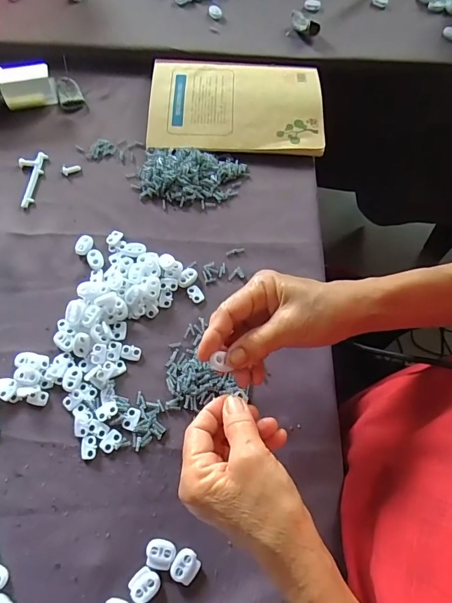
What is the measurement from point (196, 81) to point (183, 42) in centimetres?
8.0

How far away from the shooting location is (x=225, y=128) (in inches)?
18.91

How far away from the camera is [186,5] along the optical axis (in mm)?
577

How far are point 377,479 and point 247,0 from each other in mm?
642

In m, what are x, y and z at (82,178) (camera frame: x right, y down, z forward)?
(-0.164, -0.142, 0.462)

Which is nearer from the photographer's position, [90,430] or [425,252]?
[90,430]

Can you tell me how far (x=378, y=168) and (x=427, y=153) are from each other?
75 millimetres

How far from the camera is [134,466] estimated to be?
33.6 centimetres

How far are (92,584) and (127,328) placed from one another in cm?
20.4

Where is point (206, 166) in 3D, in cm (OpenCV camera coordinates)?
(-2.3, -15.5, 46.4)

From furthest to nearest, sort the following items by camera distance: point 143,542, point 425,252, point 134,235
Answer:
point 425,252, point 134,235, point 143,542

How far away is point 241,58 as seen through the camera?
531 millimetres

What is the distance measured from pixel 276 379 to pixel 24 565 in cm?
24.7

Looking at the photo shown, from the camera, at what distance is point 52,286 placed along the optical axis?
404 millimetres

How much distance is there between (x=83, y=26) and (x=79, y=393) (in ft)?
1.667

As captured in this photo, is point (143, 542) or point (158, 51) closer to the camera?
point (143, 542)

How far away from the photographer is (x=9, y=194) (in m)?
0.452

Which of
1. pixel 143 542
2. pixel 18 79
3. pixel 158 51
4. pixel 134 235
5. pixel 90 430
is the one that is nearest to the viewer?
pixel 143 542

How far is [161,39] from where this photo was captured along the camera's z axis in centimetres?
54.2

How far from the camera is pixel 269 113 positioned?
1.605 ft

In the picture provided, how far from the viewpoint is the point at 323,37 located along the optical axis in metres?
0.558

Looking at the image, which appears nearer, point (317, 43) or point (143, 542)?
point (143, 542)

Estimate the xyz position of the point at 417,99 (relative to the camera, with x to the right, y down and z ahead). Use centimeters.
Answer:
(26.9, -28.2, 56.4)
